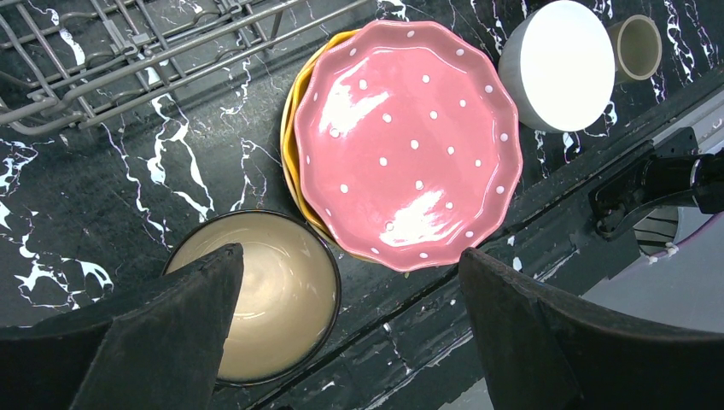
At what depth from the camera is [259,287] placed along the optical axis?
0.991 feet

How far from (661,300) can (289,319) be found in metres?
0.514

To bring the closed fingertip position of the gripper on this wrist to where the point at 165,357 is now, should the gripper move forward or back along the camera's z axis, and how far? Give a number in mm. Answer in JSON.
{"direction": "back", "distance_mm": 60}

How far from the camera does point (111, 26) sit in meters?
0.261

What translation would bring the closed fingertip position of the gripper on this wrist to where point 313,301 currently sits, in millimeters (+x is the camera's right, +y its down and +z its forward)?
(-30, 53, 134)

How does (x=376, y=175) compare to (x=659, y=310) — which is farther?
(x=659, y=310)

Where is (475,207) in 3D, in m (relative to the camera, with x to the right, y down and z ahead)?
(0.105, -0.001, 0.320)

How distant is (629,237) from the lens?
1.538 feet

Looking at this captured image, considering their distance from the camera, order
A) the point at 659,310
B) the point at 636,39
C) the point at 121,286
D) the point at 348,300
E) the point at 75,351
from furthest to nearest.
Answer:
the point at 659,310 → the point at 636,39 → the point at 348,300 → the point at 121,286 → the point at 75,351

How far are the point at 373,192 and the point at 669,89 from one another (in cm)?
46.9

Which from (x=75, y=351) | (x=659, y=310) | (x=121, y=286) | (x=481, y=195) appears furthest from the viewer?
(x=659, y=310)

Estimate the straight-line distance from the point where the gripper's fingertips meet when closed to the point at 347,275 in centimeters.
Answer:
20.1

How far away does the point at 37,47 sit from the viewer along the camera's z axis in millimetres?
255

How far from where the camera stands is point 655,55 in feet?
1.294

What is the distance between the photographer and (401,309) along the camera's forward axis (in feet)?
1.210

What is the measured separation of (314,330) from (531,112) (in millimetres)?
265

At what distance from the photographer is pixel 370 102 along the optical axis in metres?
0.291

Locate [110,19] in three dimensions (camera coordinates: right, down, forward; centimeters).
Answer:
(-18.0, -13.9, 26.7)

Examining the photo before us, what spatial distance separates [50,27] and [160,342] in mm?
285

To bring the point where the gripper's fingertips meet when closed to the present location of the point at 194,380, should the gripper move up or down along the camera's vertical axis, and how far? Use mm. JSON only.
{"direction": "down", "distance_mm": 32}

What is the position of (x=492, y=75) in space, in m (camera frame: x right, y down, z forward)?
(0.115, -0.112, 0.309)

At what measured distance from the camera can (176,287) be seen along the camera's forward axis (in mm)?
97

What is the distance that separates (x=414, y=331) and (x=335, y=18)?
308mm

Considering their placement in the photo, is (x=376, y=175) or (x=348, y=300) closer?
(x=376, y=175)

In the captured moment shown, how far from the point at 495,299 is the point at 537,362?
2.7cm

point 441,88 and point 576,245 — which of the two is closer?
point 441,88

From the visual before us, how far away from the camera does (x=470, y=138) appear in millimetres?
319
